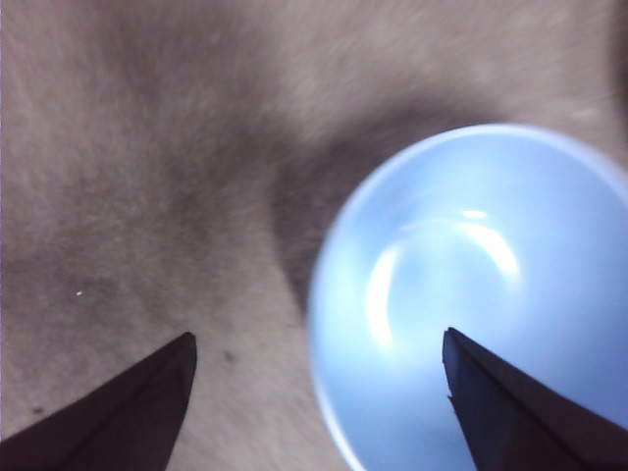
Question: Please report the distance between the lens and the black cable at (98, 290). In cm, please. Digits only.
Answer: not in the image

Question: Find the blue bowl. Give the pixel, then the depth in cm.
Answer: (471, 294), 18.6 cm

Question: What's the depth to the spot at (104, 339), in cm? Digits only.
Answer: 17.5

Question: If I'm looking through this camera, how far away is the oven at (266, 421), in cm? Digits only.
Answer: no oven in view

